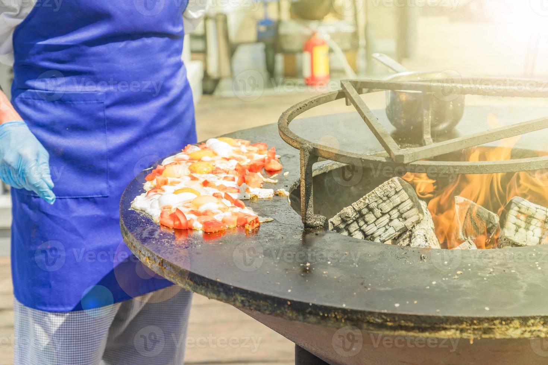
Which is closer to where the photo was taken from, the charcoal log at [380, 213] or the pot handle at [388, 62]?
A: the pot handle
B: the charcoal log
B
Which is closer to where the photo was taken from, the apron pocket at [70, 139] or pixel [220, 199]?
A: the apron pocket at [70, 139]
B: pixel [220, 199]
B
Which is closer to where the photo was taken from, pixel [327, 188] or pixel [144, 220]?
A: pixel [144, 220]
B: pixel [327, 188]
A
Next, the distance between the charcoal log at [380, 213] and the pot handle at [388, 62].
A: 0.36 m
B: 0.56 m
B
